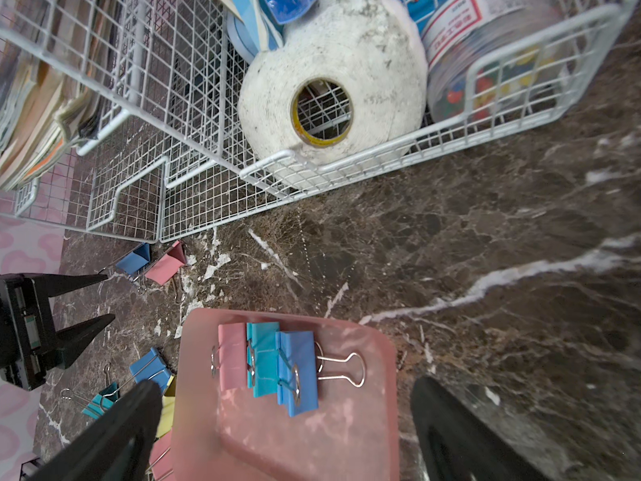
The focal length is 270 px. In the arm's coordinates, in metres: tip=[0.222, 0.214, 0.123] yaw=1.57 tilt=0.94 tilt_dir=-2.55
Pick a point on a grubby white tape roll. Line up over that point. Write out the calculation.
Grubby white tape roll: at (367, 47)
Where the gripper would land: (385, 360)
Error right in the image: about 0.029 m, ignoring height (the point only appears left of the landing spot because of the viewpoint)
Error up in the image: about 0.156 m
Image right, in the arm's axes = (cos(yaw), sin(yaw)) = (cos(1.57), sin(1.57)) = (0.001, 1.000)
Image up, in the arm's axes = (-sin(yaw), cos(yaw)) = (-1.000, 0.001)
Move = error right * image right + error up * image up = 0.029 * (0.001, 1.000) + 0.156 * (-1.000, 0.001) = (-0.156, 0.029) m
Target = tip + move = (0.222, 0.214) + (-0.156, 0.029) = (0.066, 0.243) m
Distance to move = sqrt((-0.156)^2 + 0.029^2) = 0.159 m
Lined up before moving (within 0.02 m)? 0.159 >= 0.02, so no
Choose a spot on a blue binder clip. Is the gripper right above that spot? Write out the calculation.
Blue binder clip: at (260, 331)
Where the gripper would land: (385, 360)
Error right in the image: about -0.090 m
Error up in the image: about 0.016 m
Image right, in the arm's axes = (cos(yaw), sin(yaw)) = (cos(1.57), sin(1.57)) = (0.001, 1.000)
Image up, in the arm's axes = (-sin(yaw), cos(yaw)) = (-1.000, 0.001)
Move = error right * image right + error up * image up = -0.090 * (0.001, 1.000) + 0.016 * (-1.000, 0.001) = (-0.016, -0.090) m
Target = tip + move = (0.222, 0.214) + (-0.016, -0.090) = (0.206, 0.124) m
Distance to move = sqrt((-0.016)^2 + (-0.090)^2) = 0.091 m
Lined up (within 0.02 m)? 0.091 >= 0.02, so no
